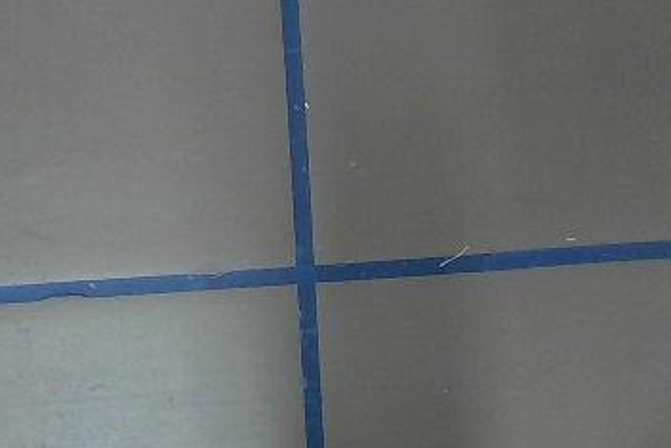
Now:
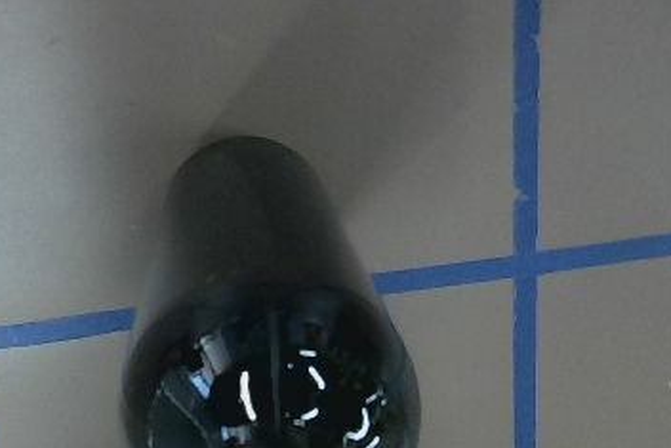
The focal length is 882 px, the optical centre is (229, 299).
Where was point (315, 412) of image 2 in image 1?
out of view
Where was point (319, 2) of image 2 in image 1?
out of view
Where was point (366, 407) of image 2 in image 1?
out of view
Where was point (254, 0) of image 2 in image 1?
out of view
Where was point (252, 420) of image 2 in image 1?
out of view
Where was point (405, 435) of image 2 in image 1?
out of view
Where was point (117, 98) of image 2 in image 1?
out of view
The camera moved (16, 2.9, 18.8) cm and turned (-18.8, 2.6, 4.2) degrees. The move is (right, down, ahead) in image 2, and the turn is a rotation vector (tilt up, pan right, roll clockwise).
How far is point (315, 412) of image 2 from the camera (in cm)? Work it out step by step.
Same point in image 1: out of view, so can't triangulate
Depth ≈ 18.4 cm
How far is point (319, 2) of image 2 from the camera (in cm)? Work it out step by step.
Same point in image 1: out of view, so can't triangulate
Depth ≈ 31.8 cm
